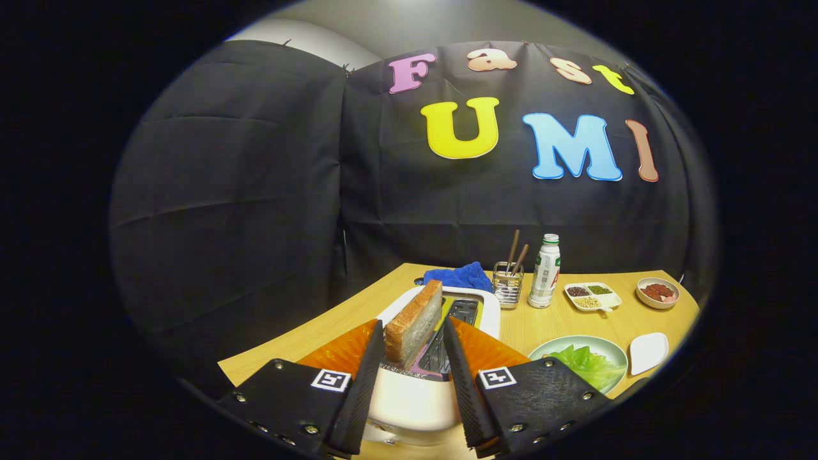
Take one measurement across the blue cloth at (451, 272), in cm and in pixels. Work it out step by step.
True size ≈ 16.3 cm
Edge pixels: (428, 270), (488, 277)
Apparent size = √((488 - 428)² + (277 - 270)²) = 60 px
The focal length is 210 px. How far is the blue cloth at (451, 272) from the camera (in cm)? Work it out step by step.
Depth = focal length · true size / apparent size = 210 · 16.3 / 60 = 57.0 cm
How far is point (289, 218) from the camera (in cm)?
74.1
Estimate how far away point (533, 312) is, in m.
0.415
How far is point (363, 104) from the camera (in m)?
0.798
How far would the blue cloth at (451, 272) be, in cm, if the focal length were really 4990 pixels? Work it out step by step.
Depth = focal length · true size / apparent size = 4990 · 16.3 / 60 = 1355.6 cm
